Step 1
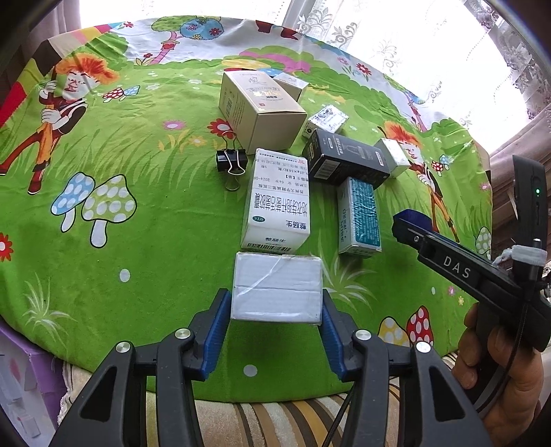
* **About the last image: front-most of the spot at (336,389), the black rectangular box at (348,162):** the spot at (336,389)
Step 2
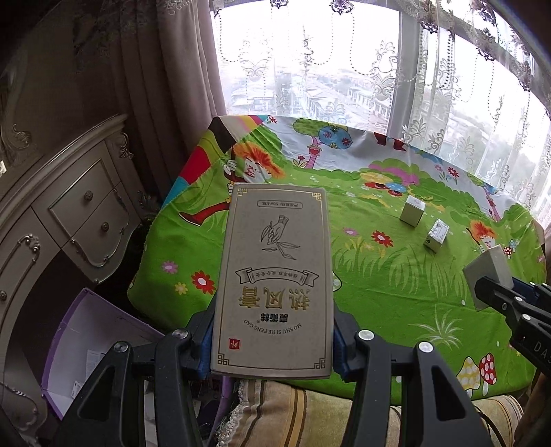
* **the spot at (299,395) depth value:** 17.0 cm
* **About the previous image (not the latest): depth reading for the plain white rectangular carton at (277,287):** 10.0 cm
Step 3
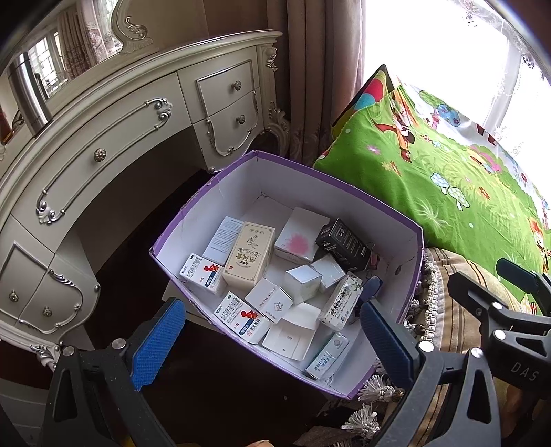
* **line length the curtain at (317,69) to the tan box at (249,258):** 62.8 cm
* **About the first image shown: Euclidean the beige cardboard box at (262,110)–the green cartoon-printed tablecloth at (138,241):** 14.3 cm
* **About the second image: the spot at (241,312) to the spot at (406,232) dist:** 36.7 cm
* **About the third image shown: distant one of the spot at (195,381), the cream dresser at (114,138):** the spot at (195,381)
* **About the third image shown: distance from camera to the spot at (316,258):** 33.1 cm
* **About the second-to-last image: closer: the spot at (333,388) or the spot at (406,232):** the spot at (333,388)
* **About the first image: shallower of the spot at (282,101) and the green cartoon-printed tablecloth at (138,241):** the green cartoon-printed tablecloth at (138,241)
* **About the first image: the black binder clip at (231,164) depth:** 16.4 cm
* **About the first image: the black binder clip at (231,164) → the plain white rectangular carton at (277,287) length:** 11.1 cm
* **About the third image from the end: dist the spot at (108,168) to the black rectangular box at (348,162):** 22.5 cm
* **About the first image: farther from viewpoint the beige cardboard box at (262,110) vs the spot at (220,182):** the spot at (220,182)
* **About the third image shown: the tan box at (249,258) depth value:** 30.4 cm
